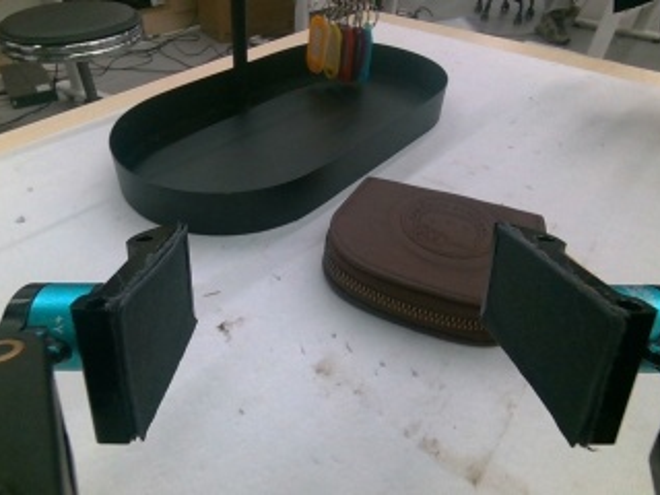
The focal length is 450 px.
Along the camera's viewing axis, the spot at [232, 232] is 26 centimetres out.
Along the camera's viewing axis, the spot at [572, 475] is 17 centimetres out.
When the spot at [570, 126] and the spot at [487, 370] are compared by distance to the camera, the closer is the spot at [487, 370].
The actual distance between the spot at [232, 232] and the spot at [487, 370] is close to 15 centimetres.
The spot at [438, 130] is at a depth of 37 centimetres.
